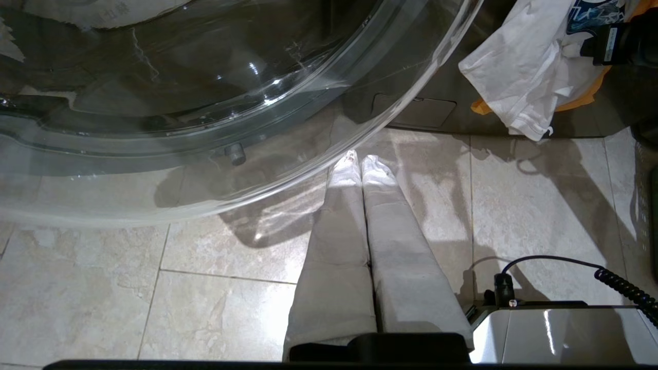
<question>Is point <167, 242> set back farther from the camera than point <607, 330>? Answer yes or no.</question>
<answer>yes</answer>
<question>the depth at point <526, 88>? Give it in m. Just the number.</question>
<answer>0.549</answer>
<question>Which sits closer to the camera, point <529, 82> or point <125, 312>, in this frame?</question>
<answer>point <529, 82></answer>
